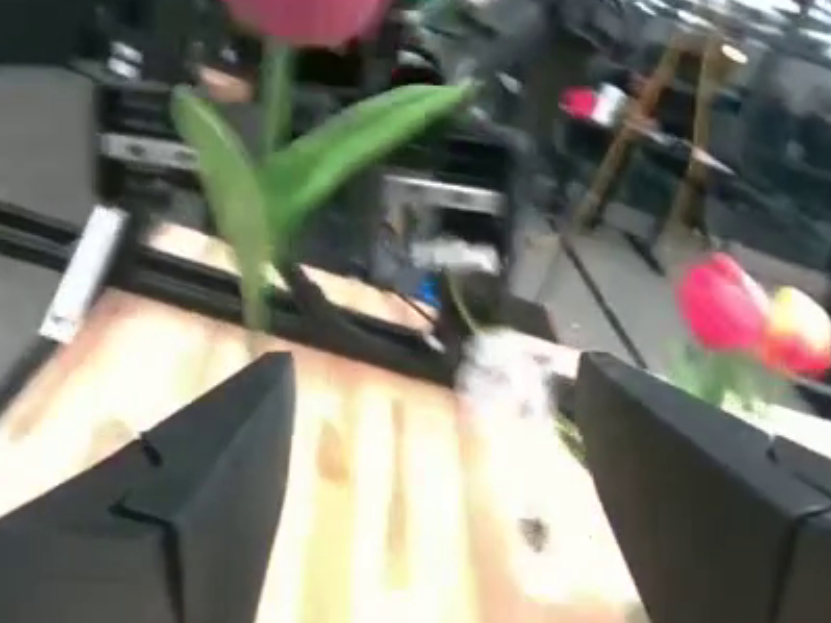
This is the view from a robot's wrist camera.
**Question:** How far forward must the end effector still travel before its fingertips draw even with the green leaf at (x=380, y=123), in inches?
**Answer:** 5.3 in more.

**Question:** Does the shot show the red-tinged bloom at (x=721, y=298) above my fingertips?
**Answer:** Yes.

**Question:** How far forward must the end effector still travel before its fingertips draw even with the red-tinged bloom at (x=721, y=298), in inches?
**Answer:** 8.5 in more.

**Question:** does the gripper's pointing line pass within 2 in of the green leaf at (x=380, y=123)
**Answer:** yes

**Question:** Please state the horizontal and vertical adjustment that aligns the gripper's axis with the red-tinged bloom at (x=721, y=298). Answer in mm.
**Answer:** It's 157 mm to the right and 77 mm down.

